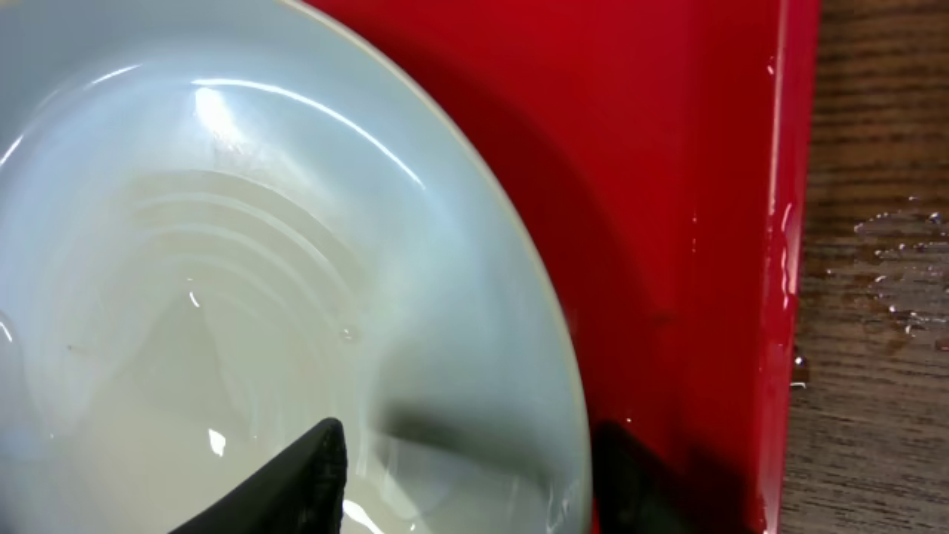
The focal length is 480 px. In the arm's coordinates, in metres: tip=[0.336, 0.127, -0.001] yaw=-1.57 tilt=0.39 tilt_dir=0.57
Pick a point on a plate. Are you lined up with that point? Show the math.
Plate: at (272, 269)
Spot straight below the gripper: (473, 432)
Gap right in the picture ≈ -0.047 m
Gap up in the picture ≈ 0.032 m
Picture right, in the arm's axes = (cos(yaw), sin(yaw)) = (cos(-1.57), sin(-1.57)) = (0.001, -1.000)
Picture up, in the arm's axes = (-sin(yaw), cos(yaw)) = (1.000, 0.001)
Move = gap right × picture right + gap up × picture up = -0.047 × (0.001, -1.000) + 0.032 × (1.000, 0.001) = (0.032, 0.047) m
New position = tip + move = (0.336, 0.127) + (0.032, 0.047) = (0.368, 0.174) m
Distance to move = √(0.032² + 0.047²) = 0.057 m
Lined up (within 0.02 m)? 0.057 ≥ 0.02, so no
